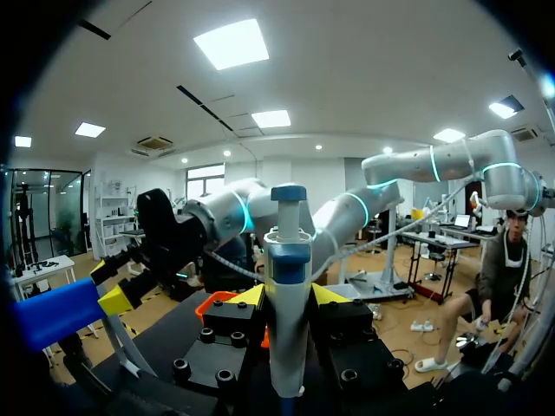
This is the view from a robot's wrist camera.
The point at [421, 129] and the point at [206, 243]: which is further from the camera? point at [421, 129]
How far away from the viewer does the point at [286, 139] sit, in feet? 12.4
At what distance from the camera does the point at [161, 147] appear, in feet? 11.1
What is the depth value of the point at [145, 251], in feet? 0.7
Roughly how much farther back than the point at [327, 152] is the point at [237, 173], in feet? 2.4
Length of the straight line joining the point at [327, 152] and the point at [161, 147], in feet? 14.1
